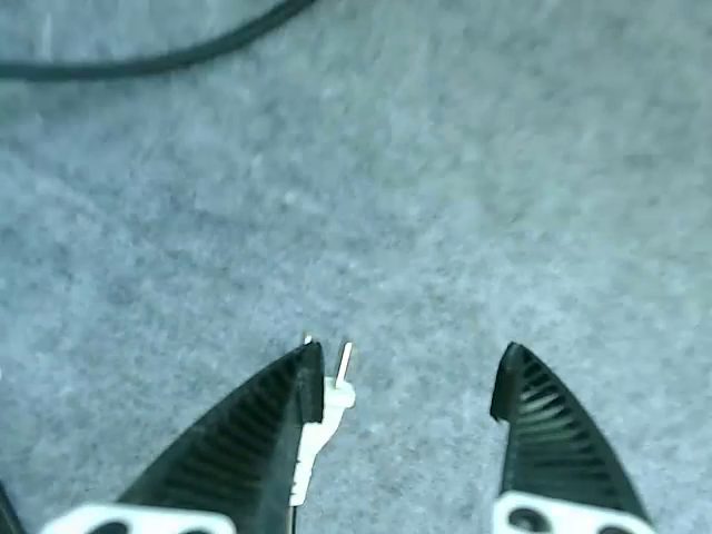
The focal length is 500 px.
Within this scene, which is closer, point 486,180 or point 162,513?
point 162,513

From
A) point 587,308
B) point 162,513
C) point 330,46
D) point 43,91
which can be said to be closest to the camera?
point 162,513

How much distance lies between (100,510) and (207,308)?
78 millimetres

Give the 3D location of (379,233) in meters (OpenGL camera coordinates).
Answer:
(0.003, 0.011, -0.161)

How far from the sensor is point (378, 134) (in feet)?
0.524

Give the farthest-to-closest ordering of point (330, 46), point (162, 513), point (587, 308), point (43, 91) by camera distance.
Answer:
point (587, 308)
point (330, 46)
point (43, 91)
point (162, 513)

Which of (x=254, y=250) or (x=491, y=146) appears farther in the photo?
(x=491, y=146)

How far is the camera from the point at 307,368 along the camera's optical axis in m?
0.115

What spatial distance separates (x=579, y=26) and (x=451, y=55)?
5.2 cm

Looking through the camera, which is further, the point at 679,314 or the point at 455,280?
the point at 679,314

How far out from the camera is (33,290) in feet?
0.442

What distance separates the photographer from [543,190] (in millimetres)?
178

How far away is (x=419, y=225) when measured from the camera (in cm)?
16.5

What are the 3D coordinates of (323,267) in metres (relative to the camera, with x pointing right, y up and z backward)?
(-0.014, 0.000, -0.156)

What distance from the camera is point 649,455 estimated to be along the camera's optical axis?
192mm

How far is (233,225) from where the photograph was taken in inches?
5.83

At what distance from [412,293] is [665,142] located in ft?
0.382

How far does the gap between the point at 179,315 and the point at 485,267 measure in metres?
0.099

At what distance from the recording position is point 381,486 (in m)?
0.163

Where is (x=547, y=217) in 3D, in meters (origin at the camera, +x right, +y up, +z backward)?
(0.063, 0.018, -0.178)

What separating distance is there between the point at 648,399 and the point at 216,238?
0.168m

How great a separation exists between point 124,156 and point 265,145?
3.9 cm

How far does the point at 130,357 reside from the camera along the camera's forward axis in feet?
0.465
